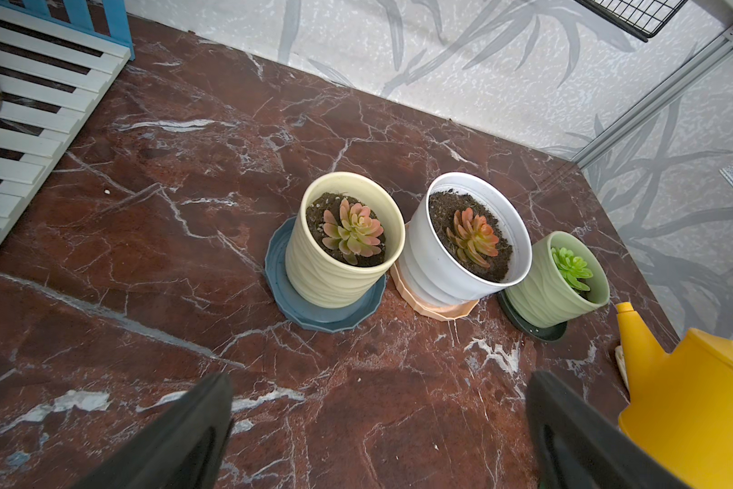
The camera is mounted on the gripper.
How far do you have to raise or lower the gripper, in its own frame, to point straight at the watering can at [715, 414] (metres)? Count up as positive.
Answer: -0.170
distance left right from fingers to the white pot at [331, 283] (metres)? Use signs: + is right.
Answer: -0.040
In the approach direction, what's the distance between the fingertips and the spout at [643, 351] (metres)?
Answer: 0.169
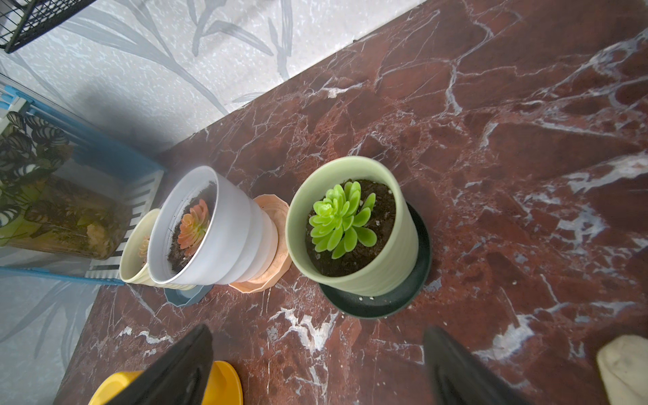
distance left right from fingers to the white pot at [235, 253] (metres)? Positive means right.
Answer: -0.090
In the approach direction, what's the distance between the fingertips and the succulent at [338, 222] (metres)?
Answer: 0.102
